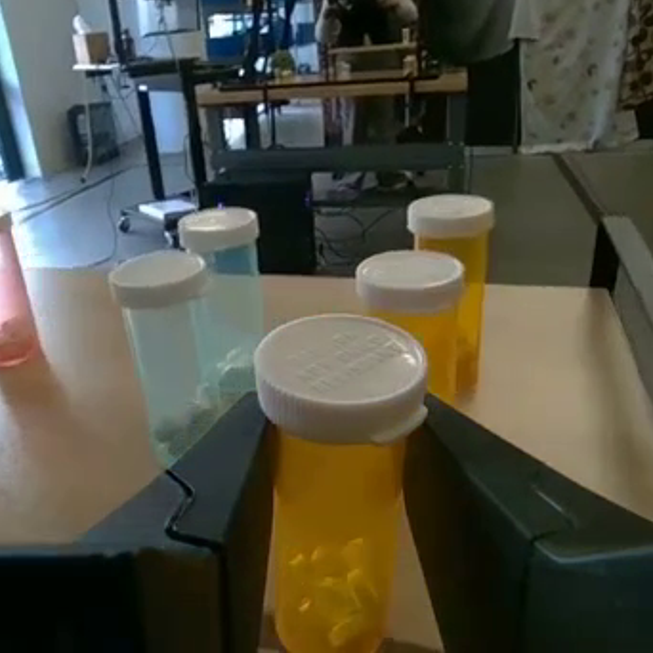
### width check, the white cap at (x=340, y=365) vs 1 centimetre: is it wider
yes

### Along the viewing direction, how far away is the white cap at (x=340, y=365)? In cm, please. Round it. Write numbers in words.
ten centimetres

